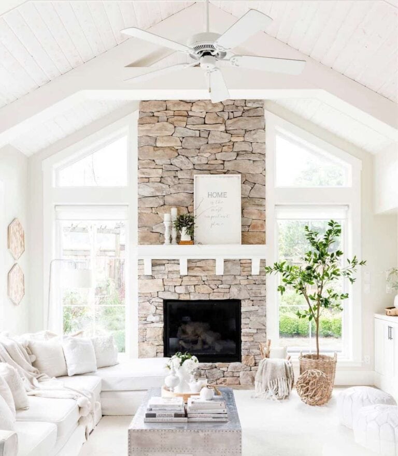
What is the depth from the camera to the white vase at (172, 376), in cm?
419.9
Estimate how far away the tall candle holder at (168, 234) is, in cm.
601.2
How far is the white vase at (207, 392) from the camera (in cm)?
385.0
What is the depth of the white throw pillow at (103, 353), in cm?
530.9
